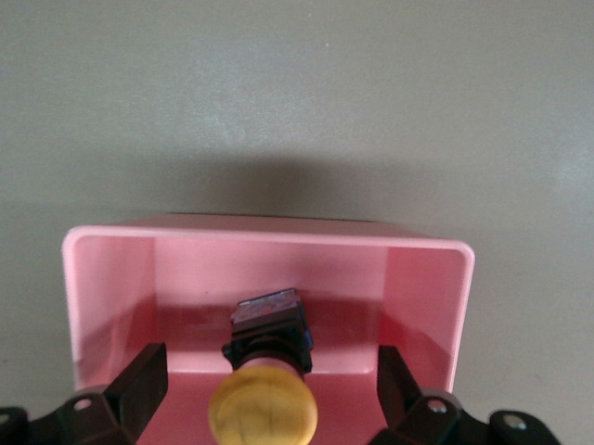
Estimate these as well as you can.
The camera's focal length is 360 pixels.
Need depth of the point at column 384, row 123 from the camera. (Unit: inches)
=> Approximately 7.4 inches.
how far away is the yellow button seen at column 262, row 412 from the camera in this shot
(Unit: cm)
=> Approximately 11.9 centimeters.
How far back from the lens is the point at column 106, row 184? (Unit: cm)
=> Approximately 18.0 centimeters.
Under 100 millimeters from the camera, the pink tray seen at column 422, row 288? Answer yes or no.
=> No.
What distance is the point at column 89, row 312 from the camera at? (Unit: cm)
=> Approximately 12.7 centimeters.
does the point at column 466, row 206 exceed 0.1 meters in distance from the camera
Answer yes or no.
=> Yes.
